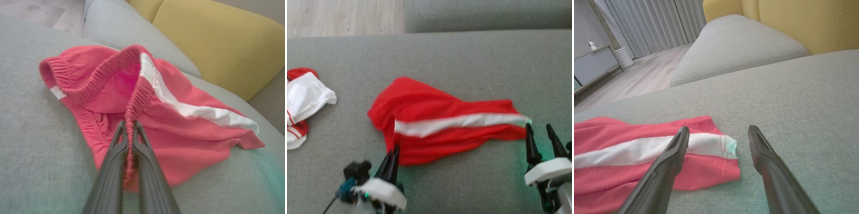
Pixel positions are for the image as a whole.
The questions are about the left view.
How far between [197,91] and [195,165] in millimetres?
114

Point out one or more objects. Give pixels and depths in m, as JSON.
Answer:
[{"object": "elastic waistband", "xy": [105, 74], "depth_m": 0.138}]

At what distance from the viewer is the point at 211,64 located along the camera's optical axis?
792 millimetres

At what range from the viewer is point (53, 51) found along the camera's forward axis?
0.21 metres

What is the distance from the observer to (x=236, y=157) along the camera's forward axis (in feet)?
0.77

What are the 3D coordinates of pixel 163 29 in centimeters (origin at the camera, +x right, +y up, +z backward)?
(17.8, 66.3, -129.0)

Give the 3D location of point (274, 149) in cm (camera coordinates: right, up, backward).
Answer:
(29.8, -9.6, -33.9)

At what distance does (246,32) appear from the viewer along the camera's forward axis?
677mm

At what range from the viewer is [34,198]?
0.287ft

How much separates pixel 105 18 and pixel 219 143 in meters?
0.75

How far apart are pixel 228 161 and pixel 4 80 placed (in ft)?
0.98

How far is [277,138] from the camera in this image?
404 millimetres

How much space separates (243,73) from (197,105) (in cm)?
65.0

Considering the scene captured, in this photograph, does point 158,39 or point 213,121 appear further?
point 158,39

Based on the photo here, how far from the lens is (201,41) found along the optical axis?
2.883 ft

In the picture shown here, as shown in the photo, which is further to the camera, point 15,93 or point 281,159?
point 281,159

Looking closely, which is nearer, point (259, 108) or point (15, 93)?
point (15, 93)

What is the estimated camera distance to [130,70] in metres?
0.14
